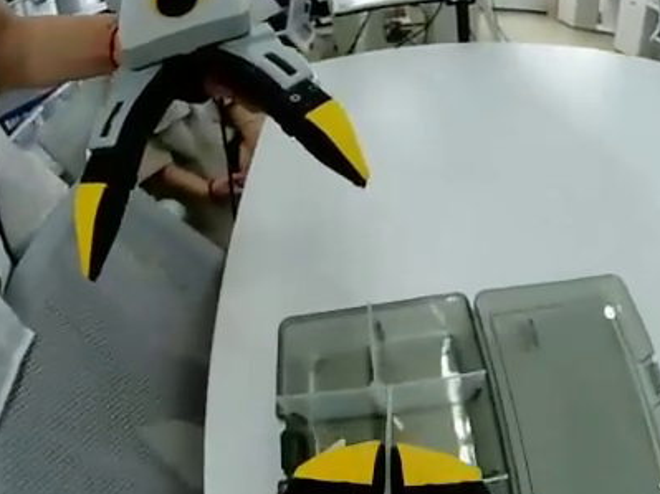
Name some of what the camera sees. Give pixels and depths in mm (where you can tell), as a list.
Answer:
- box (336, 356): 230 mm
- divider (387, 415)

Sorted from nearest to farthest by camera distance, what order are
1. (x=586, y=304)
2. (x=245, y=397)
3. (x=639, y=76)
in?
(x=586, y=304)
(x=245, y=397)
(x=639, y=76)

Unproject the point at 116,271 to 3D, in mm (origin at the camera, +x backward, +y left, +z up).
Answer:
(-241, 170, -14)

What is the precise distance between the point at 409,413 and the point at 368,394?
0.05m

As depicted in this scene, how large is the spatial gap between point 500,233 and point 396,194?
10.6cm

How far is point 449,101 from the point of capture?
17.07 inches

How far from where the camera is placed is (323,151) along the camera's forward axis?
0.569ft

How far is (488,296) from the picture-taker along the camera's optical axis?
19.2cm

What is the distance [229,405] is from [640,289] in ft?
1.09

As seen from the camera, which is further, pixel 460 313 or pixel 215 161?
pixel 215 161

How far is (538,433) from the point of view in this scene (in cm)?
14.1

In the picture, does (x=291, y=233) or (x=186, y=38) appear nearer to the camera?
(x=186, y=38)

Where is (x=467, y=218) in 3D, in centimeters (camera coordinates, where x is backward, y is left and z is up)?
(-28.6, -11.7, 2.6)

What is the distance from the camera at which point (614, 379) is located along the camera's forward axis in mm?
145

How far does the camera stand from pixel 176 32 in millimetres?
156

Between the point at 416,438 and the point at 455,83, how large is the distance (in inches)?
19.25

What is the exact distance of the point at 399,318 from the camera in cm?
20.1

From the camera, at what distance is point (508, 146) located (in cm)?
34.3
